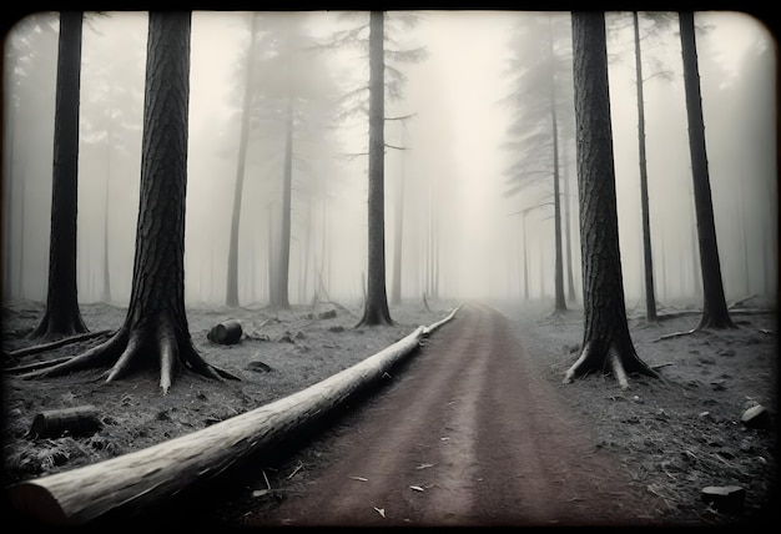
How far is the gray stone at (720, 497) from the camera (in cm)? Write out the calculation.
Edges: (701, 498), (745, 498)
Actual size ≈ 32.8 cm
Size in the image = 745 − 701 = 44 px
Focal length ≈ 400 px
Distance from the camera = focal length × actual size / size in the image = 400 × 32.8 / 44 = 298.2 cm
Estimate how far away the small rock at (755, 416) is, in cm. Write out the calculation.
Edges: (740, 419), (770, 419)
Actual size ≈ 32.9 cm
Size in the image = 770 − 740 = 30 px
Distance from the camera = focal length × actual size / size in the image = 400 × 32.9 / 30 = 438.7 cm
